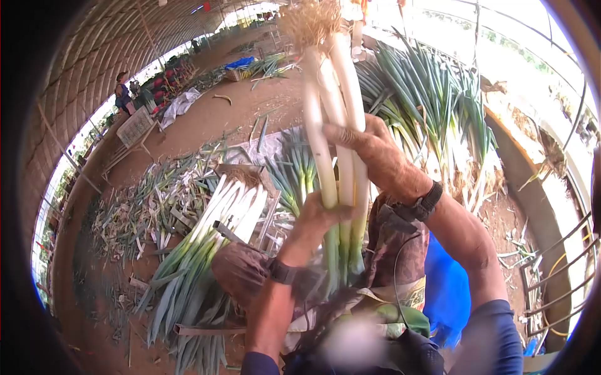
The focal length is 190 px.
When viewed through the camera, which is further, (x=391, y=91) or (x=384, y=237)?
(x=391, y=91)

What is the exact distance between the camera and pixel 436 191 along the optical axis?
227 mm

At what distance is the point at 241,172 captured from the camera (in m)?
0.85

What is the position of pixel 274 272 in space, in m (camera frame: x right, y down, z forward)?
(-0.069, 0.143, 0.309)

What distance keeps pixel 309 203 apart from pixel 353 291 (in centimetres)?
31.0

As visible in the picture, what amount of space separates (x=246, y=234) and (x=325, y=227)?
54.3cm

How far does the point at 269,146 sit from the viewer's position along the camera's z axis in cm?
148.2

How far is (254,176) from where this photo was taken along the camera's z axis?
0.85m

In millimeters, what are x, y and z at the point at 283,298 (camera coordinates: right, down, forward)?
(-55, 197, 307)

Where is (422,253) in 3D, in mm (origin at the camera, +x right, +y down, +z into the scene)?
(267, 156, 403)

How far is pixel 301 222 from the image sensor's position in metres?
0.32

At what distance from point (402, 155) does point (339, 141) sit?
0.08 meters

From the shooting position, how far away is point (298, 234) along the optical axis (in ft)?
1.01

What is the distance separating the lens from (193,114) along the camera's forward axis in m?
2.21

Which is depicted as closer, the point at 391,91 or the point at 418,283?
the point at 418,283

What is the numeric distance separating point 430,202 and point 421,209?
0.056 feet

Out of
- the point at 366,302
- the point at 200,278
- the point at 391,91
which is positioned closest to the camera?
the point at 366,302

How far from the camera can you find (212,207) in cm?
77.7

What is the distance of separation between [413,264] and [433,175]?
1.911 ft

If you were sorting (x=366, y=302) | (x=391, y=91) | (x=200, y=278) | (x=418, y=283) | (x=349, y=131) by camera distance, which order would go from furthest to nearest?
(x=391, y=91) > (x=200, y=278) > (x=366, y=302) > (x=418, y=283) > (x=349, y=131)

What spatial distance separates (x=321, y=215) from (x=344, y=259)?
0.16m

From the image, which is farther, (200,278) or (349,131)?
(200,278)

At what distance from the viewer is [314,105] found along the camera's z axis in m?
0.24
